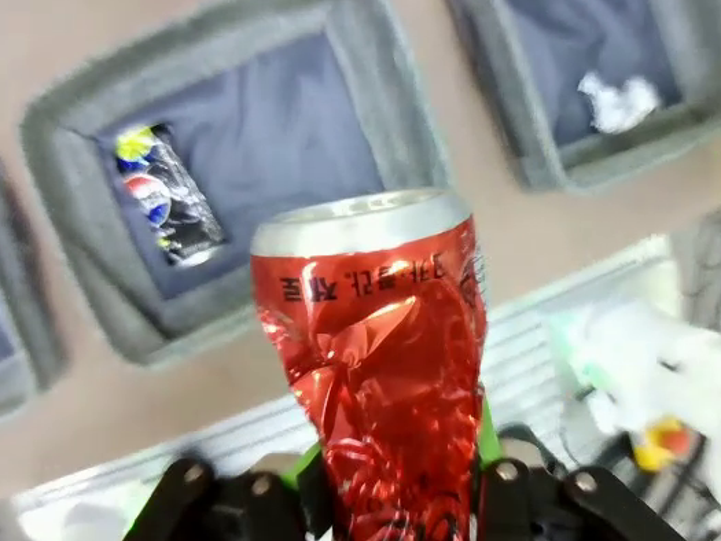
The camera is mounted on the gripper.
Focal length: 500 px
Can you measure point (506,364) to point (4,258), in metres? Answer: approx. 0.593 metres
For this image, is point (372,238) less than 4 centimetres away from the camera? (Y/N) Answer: N
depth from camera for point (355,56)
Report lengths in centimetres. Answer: approx. 38.8 centimetres
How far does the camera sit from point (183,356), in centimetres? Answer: approx. 34.0 centimetres
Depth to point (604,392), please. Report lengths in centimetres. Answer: approx. 62.1 centimetres
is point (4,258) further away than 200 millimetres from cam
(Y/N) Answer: Y
